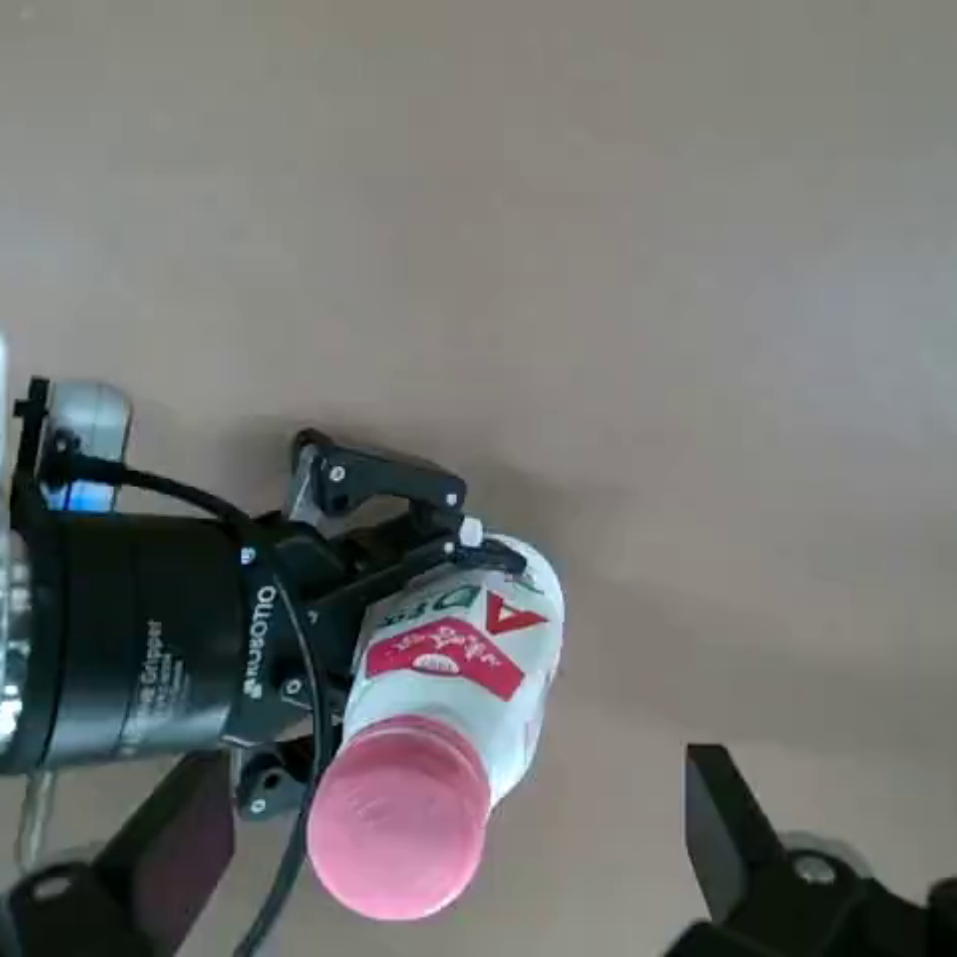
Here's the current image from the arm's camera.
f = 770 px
For alignment with the pink cap, how should the TCP move sideways and vertically in the tool frame, in m? Digits only. Positive means right and down.

-0.017, 0.024

Distance from the jaw tips to the pink cap along the approach axis, in m? Digits only.

0.021

Checking: how far is the red-pink label at pixel column 449, row 648 from my camera right now, in m? Digits only.

0.233

how much to nudge the hand left or right for the red-pink label at pixel column 449, row 648
In m, please. Digits only. Positive means right.

-0.009

